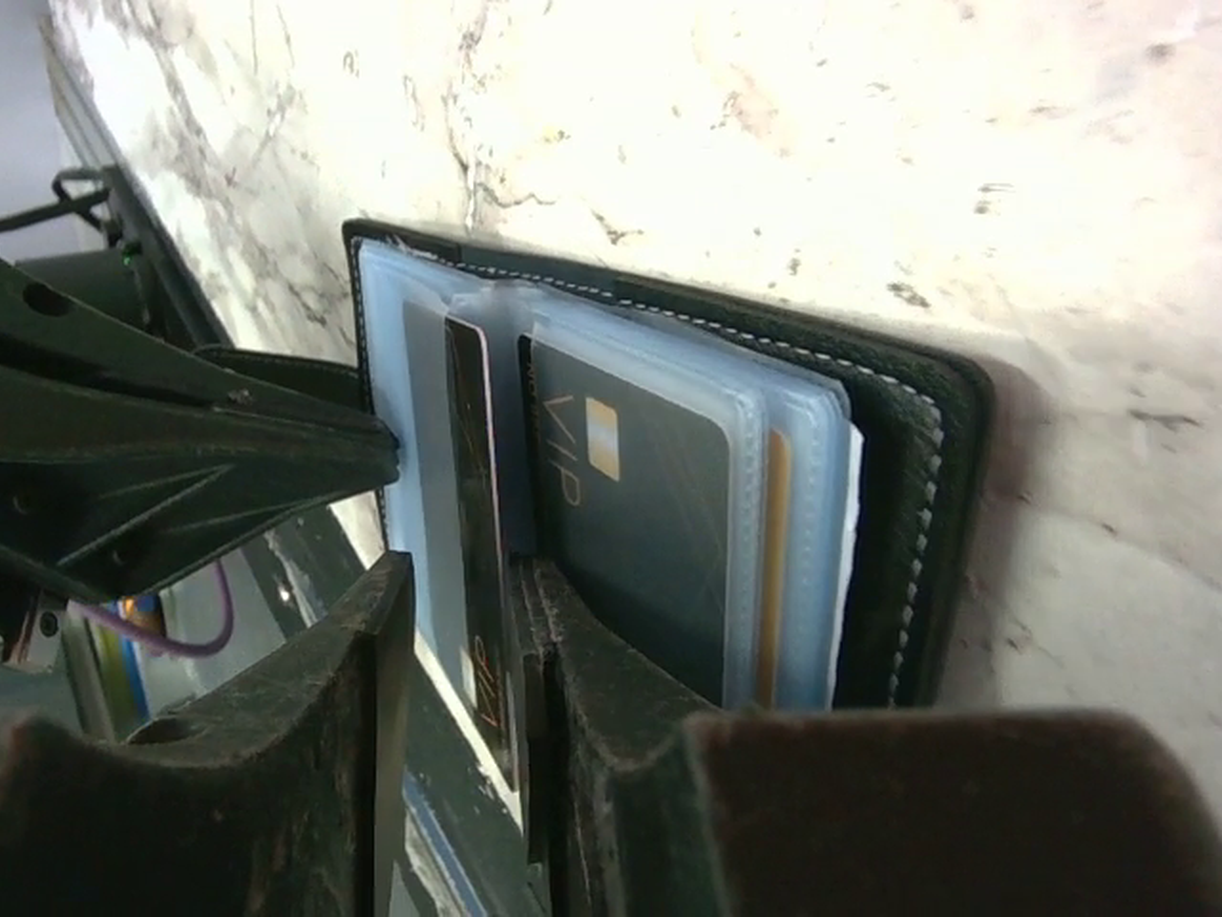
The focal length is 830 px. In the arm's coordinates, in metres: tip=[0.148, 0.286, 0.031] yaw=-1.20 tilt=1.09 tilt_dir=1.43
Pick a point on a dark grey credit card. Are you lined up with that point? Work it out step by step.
Dark grey credit card: at (629, 453)
Going straight down, the gripper lands at: (496, 555)
Gap right in the picture ~ 0.030 m
Gap up in the picture ~ 0.031 m
Picture right, in the arm's axes = (cos(yaw), sin(yaw)) = (cos(-1.20), sin(-1.20)) = (0.362, -0.932)
Picture up, in the arm's axes = (-sin(yaw), cos(yaw)) = (0.932, 0.362)
Move = gap right * picture right + gap up * picture up = 0.030 * (0.362, -0.932) + 0.031 * (0.932, 0.362) = (0.040, -0.017) m
Goal = tip + move = (0.148, 0.286) + (0.040, -0.017) = (0.188, 0.269) m
Distance to move = sqrt(0.040**2 + (-0.017)**2) = 0.043 m
Lined up (within 0.02 m)? 0.043 >= 0.02, so no
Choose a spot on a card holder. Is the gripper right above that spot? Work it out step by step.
Card holder: at (921, 392)
Going straight down, the gripper lands at: (496, 555)
Gap right in the picture ~ 0.067 m
Gap up in the picture ~ 0.050 m
Picture right, in the arm's axes = (cos(yaw), sin(yaw)) = (cos(-1.20), sin(-1.20)) = (0.362, -0.932)
Picture up, in the arm's axes = (-sin(yaw), cos(yaw)) = (0.932, 0.362)
Move = gap right * picture right + gap up * picture up = 0.067 * (0.362, -0.932) + 0.050 * (0.932, 0.362) = (0.071, -0.044) m
Goal = tip + move = (0.148, 0.286) + (0.071, -0.044) = (0.219, 0.242) m
Distance to move = sqrt(0.071**2 + (-0.044)**2) = 0.084 m
Lined up (within 0.02 m)? 0.084 >= 0.02, so no
